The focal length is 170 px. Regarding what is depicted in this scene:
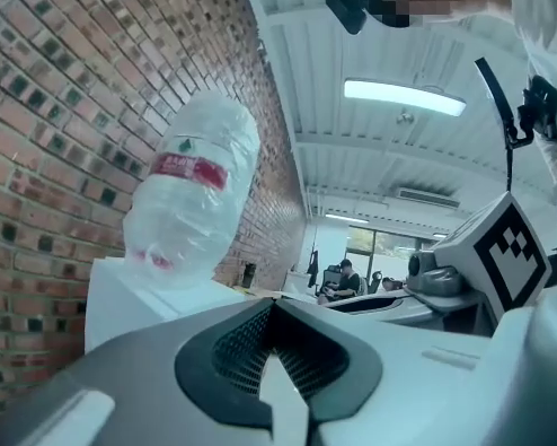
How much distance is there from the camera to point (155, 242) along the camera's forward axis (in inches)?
10.37

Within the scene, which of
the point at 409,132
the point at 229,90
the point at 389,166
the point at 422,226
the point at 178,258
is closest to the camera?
the point at 178,258

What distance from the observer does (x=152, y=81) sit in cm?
38.8

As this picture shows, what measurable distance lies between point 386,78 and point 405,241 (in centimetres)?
421.3

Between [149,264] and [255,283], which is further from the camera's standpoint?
[255,283]

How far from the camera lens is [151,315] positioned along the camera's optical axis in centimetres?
19.2

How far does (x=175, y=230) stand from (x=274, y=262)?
2.198 m

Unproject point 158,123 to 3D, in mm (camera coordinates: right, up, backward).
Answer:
(-423, 353, -471)

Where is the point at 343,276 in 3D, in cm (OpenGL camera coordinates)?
(109.3, -89.3, -272.1)

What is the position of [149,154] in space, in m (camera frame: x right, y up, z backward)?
(-0.442, 0.237, -0.473)

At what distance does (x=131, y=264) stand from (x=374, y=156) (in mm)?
3181

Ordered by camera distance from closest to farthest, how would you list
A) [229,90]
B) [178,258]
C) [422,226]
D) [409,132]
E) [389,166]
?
[178,258], [229,90], [409,132], [389,166], [422,226]

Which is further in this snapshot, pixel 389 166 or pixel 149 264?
pixel 389 166

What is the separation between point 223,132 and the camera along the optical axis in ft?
1.096

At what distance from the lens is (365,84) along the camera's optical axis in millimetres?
1108

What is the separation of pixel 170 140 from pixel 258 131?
1060mm

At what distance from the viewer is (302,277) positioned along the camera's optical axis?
142.93 inches

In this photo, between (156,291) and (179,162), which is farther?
(179,162)

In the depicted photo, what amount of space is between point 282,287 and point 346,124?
2.944 meters

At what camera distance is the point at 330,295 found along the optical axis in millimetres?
2546

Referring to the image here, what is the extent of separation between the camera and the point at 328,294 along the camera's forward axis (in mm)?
2579

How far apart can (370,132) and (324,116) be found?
0.709 m

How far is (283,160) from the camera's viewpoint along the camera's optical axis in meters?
1.967
